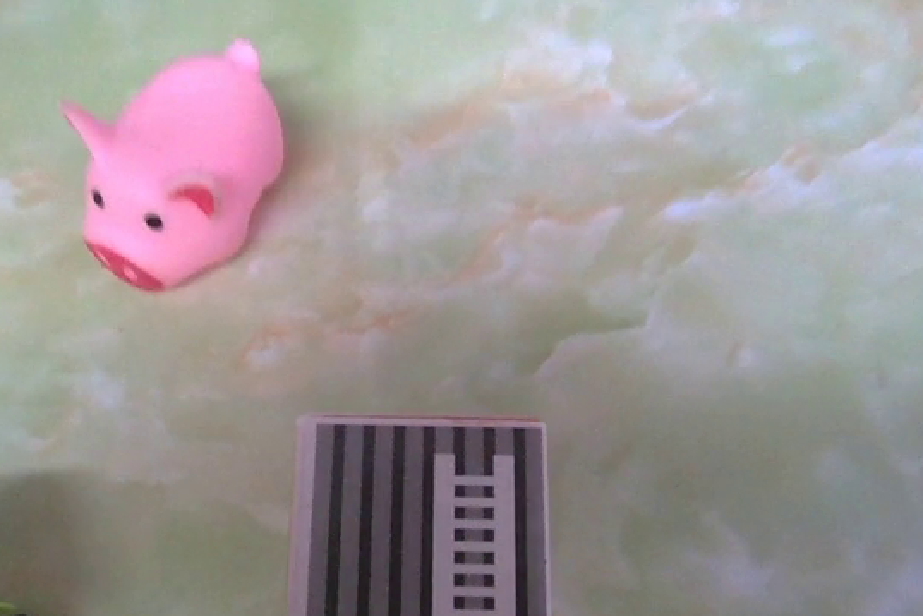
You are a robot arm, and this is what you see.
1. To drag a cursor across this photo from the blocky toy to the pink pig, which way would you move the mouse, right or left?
left
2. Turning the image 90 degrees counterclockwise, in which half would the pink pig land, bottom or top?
bottom
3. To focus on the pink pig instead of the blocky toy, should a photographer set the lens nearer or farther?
farther
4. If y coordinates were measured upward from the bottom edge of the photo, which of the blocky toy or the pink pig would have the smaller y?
the blocky toy
